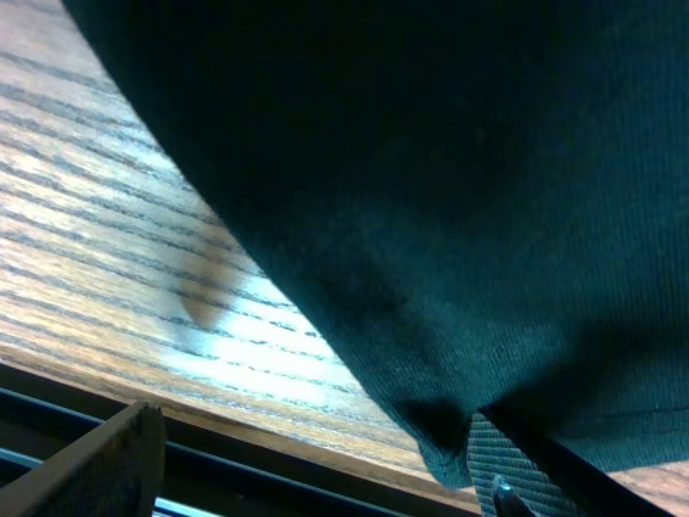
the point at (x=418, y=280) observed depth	7.8 cm.
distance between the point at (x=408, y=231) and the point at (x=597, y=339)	3.9 cm.
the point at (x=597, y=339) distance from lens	8.1 cm.
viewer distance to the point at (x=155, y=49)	5.9 cm.
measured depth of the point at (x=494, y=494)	8.6 cm.
